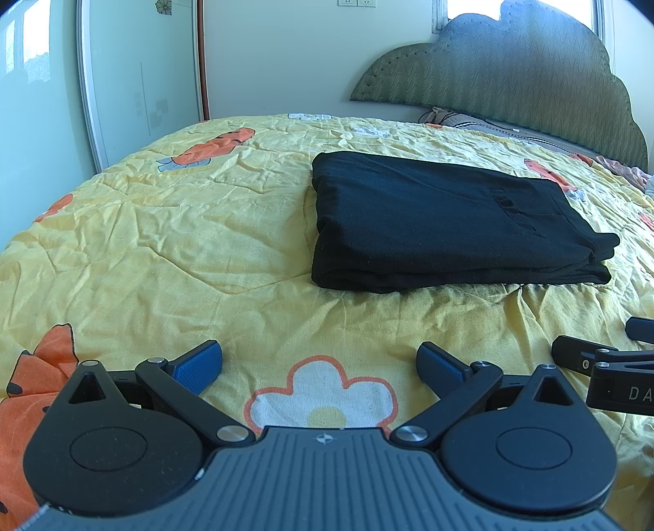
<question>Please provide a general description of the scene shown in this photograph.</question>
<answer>The photograph shows a bed with a yellow printed bedspread, on which a folded black cloth item is lying. A grey-green headboard with a scalloped outline stands at the far end, in front of a window. Black and grey gripper parts with blue pads are visible in the foreground.</answer>
<question>the depth at the yellow flower-printed bedspread near (171,244)?</question>
<answer>~8.6 inches</answer>
<question>Pick the nearer of the black fabric pants near (445,228) and the spot at pixel (110,362).</question>
<answer>the spot at pixel (110,362)</answer>
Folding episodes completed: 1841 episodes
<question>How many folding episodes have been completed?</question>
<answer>A total of 1841 episodes have been completed.</answer>
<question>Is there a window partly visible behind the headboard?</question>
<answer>Yes, a window is partly visible behind the headboard.</answer>
<question>What's the spatial distance between the yellow flower-printed bedspread near (171,244) and the black fabric pants near (445,228)?</question>
<answer>~8.0 inches</answer>
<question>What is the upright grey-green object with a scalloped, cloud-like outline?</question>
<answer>It is the headboard of the bed.</answer>
